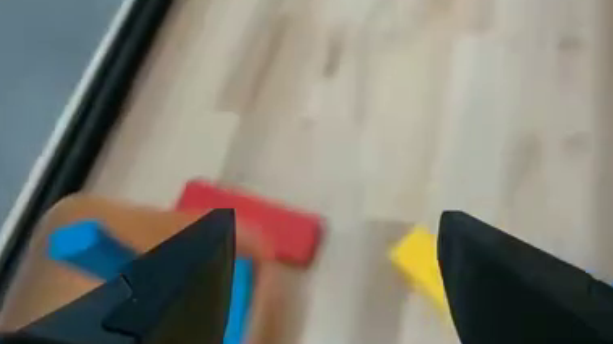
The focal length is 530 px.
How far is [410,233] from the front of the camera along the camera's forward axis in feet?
1.016

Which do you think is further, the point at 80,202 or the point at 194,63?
the point at 194,63

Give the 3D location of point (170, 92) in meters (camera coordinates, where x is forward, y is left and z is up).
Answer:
(0.381, 0.100, 0.059)

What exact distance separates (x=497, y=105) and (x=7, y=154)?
59.05 inches

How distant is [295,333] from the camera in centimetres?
29.6

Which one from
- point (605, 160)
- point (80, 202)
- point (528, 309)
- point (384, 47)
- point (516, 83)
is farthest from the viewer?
point (384, 47)

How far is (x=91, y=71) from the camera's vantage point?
1.262ft

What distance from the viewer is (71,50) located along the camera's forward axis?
1.590 m

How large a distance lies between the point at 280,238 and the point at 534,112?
17.7cm

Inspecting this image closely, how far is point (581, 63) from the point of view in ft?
1.110

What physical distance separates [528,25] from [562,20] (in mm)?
22

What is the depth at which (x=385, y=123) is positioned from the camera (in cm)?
34.2

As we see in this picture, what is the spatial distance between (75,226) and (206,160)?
111 mm

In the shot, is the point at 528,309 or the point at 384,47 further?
the point at 384,47

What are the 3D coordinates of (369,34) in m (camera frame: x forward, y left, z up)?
(0.376, -0.045, 0.100)

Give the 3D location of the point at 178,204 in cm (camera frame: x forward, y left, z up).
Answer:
(32.5, 8.0, -2.0)

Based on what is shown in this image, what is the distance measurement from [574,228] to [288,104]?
191mm

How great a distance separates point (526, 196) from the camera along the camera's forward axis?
0.308 metres

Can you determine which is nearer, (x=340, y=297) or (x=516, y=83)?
(x=340, y=297)

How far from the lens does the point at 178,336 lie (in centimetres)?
7.0

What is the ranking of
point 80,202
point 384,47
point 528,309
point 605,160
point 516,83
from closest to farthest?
point 528,309 → point 80,202 → point 605,160 → point 516,83 → point 384,47

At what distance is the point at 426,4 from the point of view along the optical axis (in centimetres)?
37.8

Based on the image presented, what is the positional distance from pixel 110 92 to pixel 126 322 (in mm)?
342
